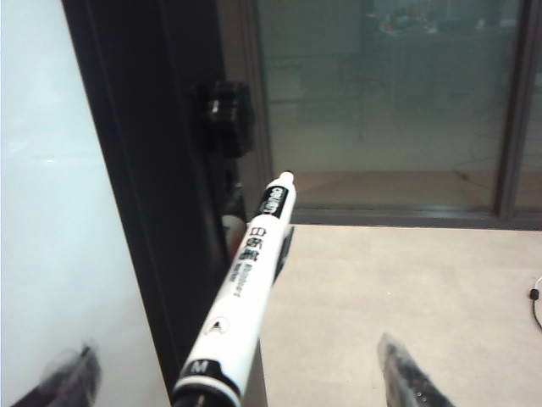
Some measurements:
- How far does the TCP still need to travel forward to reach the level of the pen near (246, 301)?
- 0.8 in.
